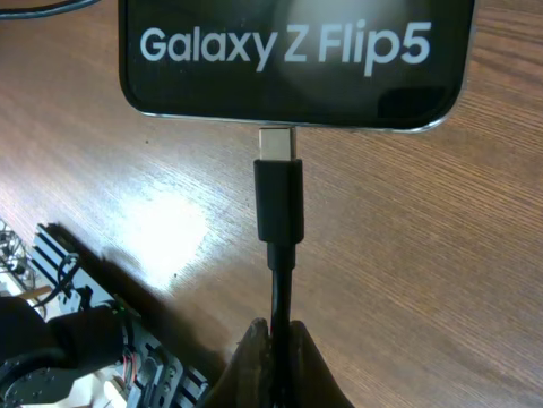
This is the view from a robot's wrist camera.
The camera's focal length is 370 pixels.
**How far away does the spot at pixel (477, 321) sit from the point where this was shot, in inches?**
9.6 in, roughly.

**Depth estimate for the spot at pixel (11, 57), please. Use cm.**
56.9 cm, roughly.

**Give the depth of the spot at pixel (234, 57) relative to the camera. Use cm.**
I'd estimate 7.2 cm.

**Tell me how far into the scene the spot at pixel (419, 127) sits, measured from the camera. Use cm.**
It's about 6.3 cm away.

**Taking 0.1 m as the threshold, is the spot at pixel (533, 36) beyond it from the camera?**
Yes.

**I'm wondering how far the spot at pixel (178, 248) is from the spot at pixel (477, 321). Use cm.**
That's roughly 28.0 cm.

